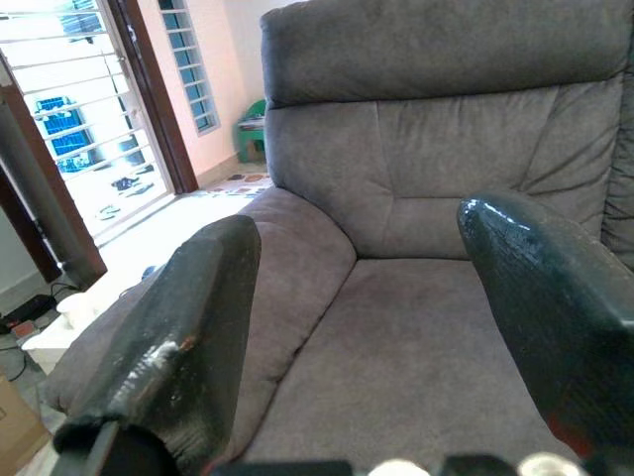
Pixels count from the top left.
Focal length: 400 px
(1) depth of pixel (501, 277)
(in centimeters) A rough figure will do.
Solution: 8 cm or so.
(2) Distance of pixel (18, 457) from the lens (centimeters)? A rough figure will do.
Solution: Pixel (18, 457) sits about 102 cm away.
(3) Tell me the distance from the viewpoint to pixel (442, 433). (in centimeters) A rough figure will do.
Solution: Pixel (442, 433) sits about 46 cm away.
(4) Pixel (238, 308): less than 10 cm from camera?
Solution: yes
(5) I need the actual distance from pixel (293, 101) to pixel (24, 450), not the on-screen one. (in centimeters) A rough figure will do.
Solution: Roughly 111 cm in a straight line.
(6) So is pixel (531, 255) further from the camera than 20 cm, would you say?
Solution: no
